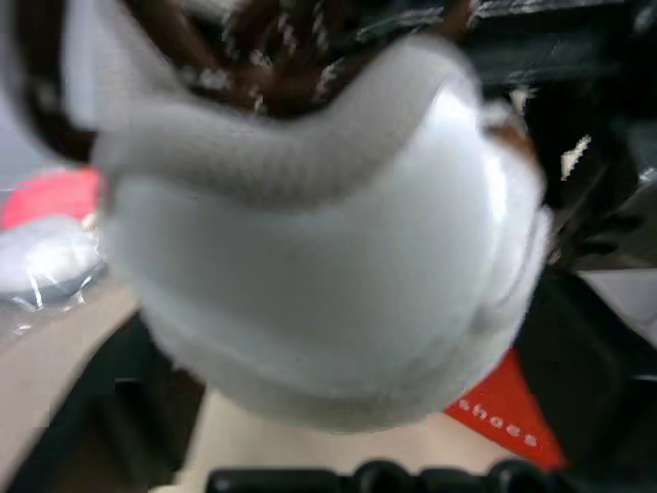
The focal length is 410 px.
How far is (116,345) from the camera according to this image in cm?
6.6

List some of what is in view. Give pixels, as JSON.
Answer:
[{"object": "toe cap", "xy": [339, 276]}]

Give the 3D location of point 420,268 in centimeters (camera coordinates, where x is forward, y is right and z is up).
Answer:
(5.5, 1.2, -0.3)

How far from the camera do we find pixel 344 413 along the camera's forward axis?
2.39 inches

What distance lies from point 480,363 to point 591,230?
0.035 m

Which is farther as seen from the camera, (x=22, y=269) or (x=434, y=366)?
(x=22, y=269)

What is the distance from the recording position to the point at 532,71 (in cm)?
6.0

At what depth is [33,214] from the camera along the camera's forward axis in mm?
369

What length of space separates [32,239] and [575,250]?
1.210 feet

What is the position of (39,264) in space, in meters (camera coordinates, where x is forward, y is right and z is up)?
(0.306, -0.220, -0.014)

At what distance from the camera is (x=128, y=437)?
0.062 m

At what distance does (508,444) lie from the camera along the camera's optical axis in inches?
8.52

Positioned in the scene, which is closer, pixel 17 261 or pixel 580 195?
pixel 580 195

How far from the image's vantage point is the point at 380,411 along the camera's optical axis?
6.1 cm

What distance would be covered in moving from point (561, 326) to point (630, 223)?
22 mm

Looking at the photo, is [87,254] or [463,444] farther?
[87,254]

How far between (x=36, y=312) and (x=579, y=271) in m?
0.354

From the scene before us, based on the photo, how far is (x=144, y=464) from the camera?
0.065 meters
